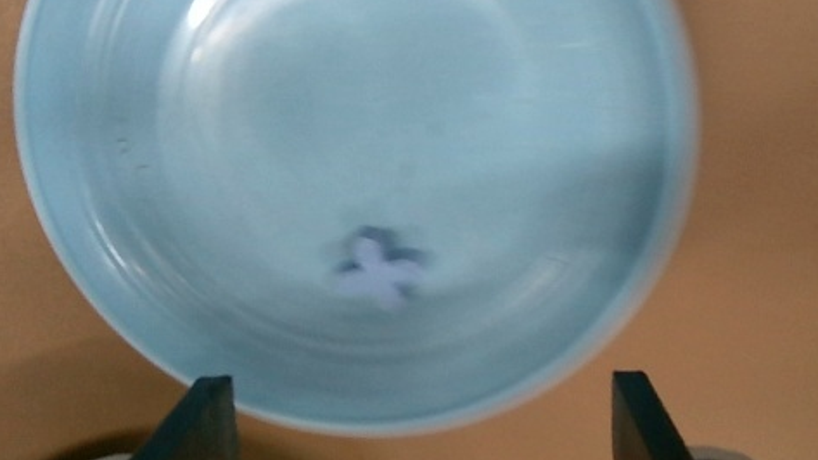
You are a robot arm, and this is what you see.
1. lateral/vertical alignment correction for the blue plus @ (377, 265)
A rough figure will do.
2 cm left, then 1 cm up
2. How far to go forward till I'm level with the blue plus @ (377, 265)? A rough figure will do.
7 cm
